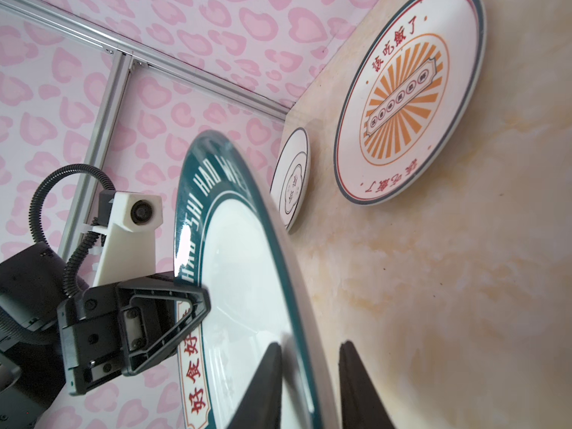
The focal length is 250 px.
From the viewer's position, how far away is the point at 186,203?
185 mm

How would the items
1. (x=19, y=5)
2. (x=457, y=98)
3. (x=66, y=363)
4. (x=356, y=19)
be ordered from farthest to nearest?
(x=19, y=5) → (x=356, y=19) → (x=66, y=363) → (x=457, y=98)

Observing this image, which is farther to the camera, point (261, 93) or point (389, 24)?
point (261, 93)

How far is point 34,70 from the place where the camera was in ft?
1.945

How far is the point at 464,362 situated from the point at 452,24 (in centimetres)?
22.2

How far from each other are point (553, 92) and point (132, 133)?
74.0 centimetres

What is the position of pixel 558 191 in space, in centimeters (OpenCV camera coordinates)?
(12.9, -1.0, 10.9)

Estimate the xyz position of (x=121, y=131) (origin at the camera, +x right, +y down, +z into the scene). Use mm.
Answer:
(-386, -185, 640)

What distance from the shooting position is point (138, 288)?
20.5 cm

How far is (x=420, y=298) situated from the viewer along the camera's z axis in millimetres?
170

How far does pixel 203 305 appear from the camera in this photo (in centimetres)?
19.2

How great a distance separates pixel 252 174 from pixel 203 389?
0.174 m

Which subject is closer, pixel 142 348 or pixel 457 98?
pixel 457 98

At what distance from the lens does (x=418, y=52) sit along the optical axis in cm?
22.1

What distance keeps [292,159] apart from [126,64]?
450 millimetres

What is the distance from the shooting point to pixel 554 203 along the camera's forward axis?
4.30 inches

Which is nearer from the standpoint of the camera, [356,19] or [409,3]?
[409,3]

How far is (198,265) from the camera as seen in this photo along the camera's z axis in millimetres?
198

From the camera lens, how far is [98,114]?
594 mm

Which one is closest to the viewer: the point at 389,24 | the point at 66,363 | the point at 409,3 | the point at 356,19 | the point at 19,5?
the point at 66,363

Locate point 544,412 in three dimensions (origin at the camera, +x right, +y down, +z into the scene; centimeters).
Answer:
(11.1, 8.0, 9.9)

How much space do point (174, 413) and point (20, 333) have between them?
1.849 feet

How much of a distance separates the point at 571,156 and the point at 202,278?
0.226m
